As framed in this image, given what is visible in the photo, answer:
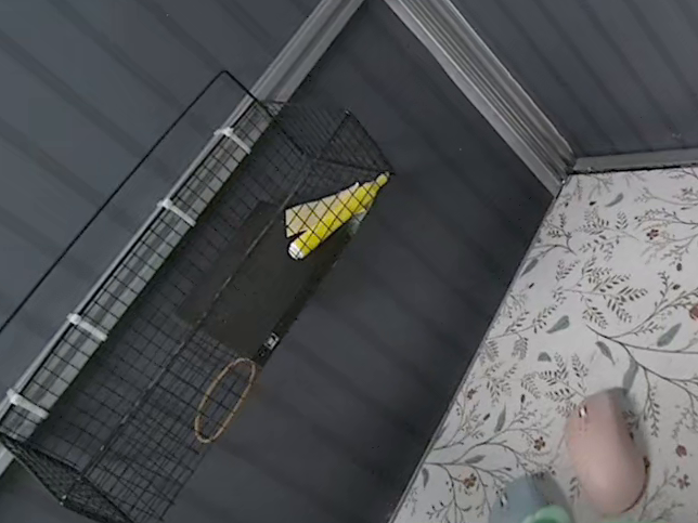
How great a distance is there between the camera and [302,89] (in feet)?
2.75

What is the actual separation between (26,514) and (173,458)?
12.2 cm

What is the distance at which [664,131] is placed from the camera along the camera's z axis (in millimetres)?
821

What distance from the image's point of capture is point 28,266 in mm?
730

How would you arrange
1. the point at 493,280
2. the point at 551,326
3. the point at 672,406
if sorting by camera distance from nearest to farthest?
the point at 672,406
the point at 551,326
the point at 493,280

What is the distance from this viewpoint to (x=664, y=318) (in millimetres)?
694

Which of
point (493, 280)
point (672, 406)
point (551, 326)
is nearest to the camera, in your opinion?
point (672, 406)

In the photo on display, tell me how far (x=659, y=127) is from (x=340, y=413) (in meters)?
0.49

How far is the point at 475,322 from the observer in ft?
3.17

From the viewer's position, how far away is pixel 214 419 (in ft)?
2.26

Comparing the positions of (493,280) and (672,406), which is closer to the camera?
(672,406)

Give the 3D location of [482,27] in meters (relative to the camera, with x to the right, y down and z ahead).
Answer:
(0.166, -0.270, 0.866)

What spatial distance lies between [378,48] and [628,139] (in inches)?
13.08

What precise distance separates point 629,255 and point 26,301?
59.1 centimetres

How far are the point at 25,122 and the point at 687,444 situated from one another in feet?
2.10

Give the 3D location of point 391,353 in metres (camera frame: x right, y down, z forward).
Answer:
(0.060, 0.101, 0.908)

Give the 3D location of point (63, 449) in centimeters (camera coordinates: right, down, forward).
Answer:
(-24.1, 15.2, 75.0)

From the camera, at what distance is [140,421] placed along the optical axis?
0.77 m

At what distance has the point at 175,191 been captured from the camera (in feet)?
2.52

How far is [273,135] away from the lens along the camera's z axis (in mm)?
814

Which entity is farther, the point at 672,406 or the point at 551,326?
the point at 551,326

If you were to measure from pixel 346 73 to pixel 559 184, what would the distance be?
34.0 cm
